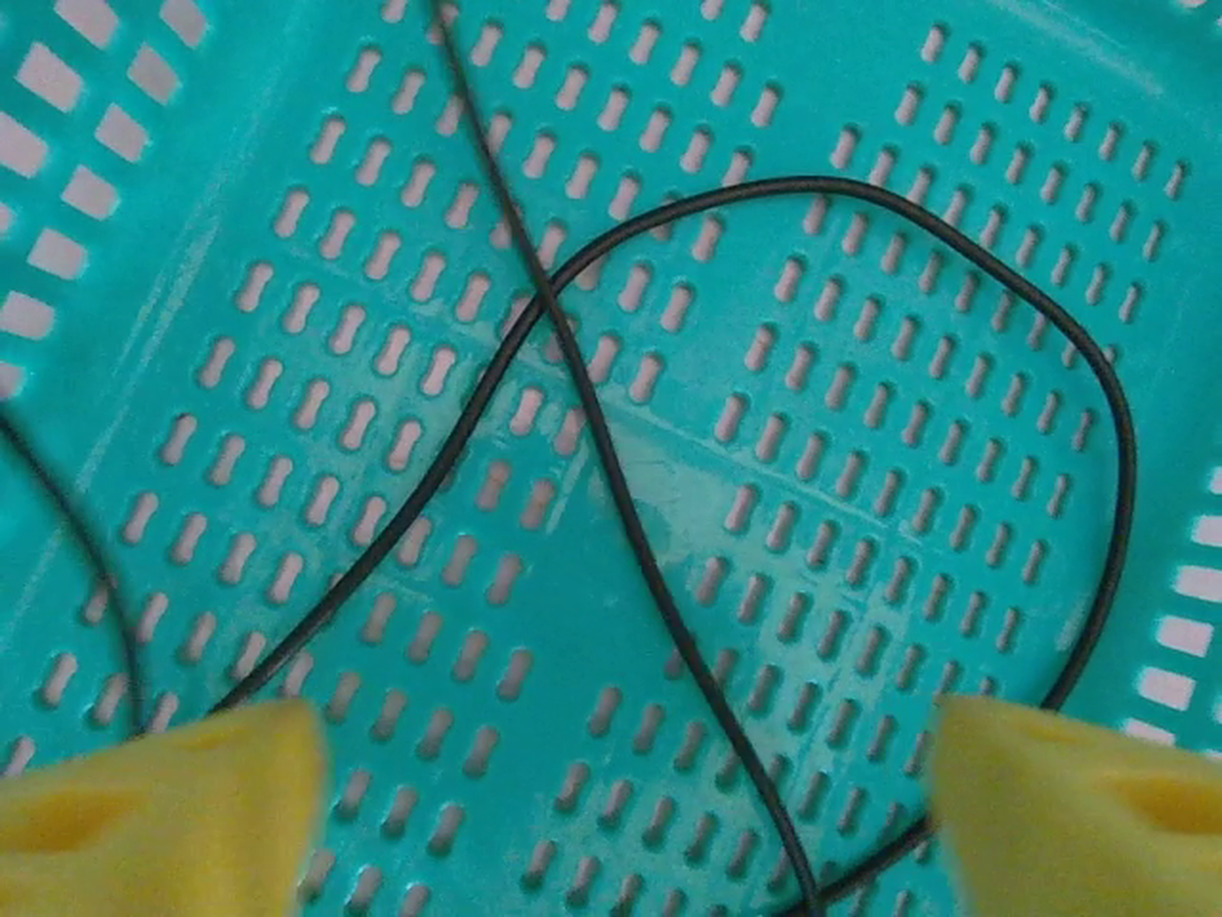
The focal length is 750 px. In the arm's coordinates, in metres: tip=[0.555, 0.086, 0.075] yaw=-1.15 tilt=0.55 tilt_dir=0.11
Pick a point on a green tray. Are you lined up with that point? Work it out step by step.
Green tray: pixel (898, 172)
Spot straight below the gripper: (577, 664)
Gap right in the picture ≈ 0.066 m
Gap up in the picture ≈ 0.096 m
Picture right, in the arm's axes = (cos(yaw), sin(yaw)) = (cos(-1.15), sin(-1.15)) = (0.408, -0.913)
Picture up, in the arm's axes = (-sin(yaw), cos(yaw)) = (0.913, 0.408)
Move = gap right · picture right + gap up · picture up = 0.066 · (0.408, -0.913) + 0.096 · (0.913, 0.408) = (0.115, -0.021) m
New position = tip + move = (0.555, 0.086) + (0.115, -0.021) = (0.670, 0.065) m
Length of the move = √(0.115² + (-0.021)²) = 0.117 m
Lined up (within 0.02 m)? 0.117 ≥ 0.02, so no
